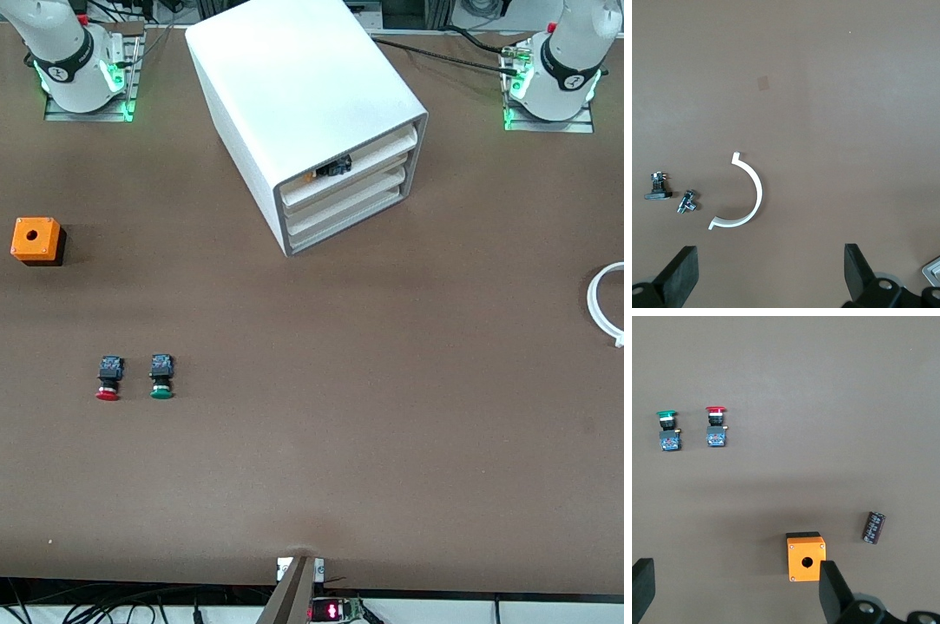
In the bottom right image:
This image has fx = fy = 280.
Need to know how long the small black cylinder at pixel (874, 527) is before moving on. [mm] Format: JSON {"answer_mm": 67}
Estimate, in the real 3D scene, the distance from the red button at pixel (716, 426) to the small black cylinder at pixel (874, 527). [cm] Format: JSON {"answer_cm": 38.2}
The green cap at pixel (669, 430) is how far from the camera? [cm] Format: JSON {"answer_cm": 55.9}
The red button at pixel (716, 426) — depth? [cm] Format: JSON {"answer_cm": 55.6}
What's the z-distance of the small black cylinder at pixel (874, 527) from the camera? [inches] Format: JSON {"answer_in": 22.7}
